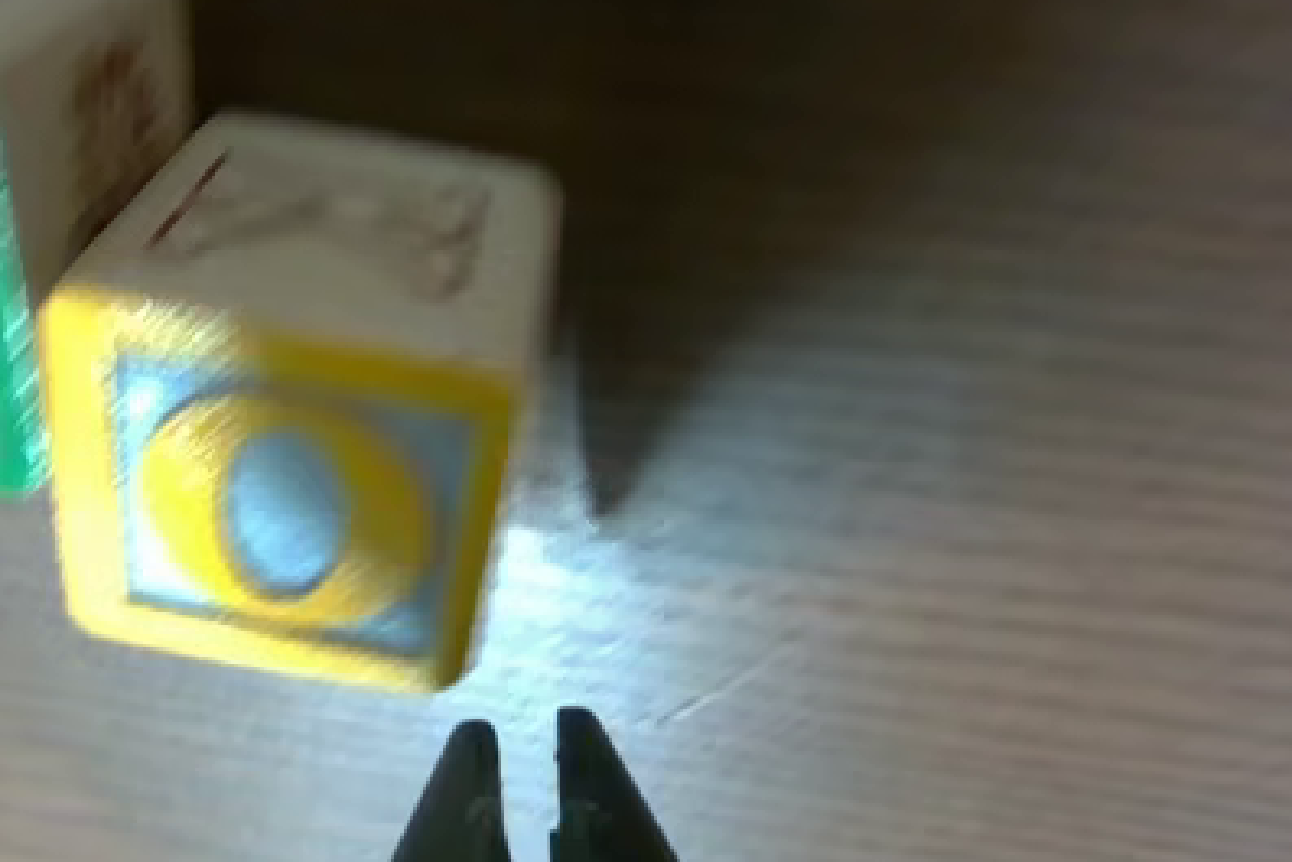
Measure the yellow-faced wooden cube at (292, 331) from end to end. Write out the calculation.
Actual size ≈ 4.1 cm
Opposite edges: (230, 662), (331, 129)
Size in the image = √((331 - 230)² + (662 - 129)²) = 542 px
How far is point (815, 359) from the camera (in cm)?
9.3
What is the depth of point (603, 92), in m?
0.082
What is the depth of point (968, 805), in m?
0.125
